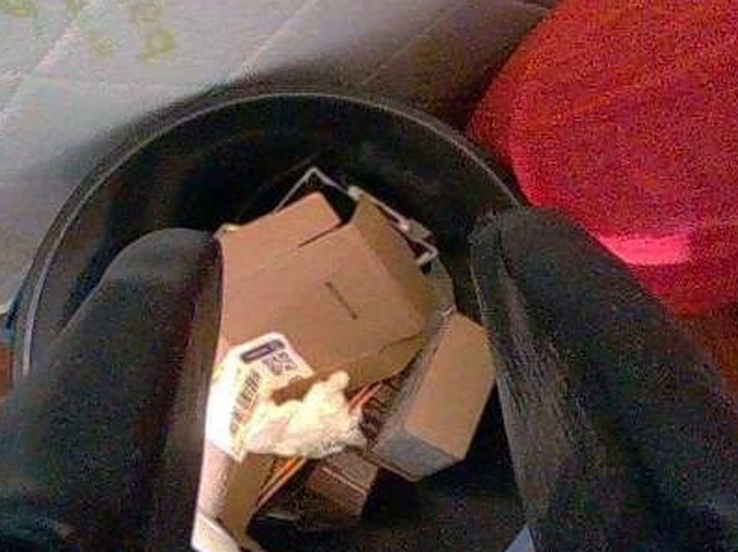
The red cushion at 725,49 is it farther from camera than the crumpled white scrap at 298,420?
nope
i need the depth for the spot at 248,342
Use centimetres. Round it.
About 46 centimetres.
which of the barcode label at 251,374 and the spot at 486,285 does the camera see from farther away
It would be the barcode label at 251,374.
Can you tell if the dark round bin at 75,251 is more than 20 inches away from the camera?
nope
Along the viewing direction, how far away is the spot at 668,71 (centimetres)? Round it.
Maybe 24 centimetres.
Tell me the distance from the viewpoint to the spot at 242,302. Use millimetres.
The depth is 442 millimetres.
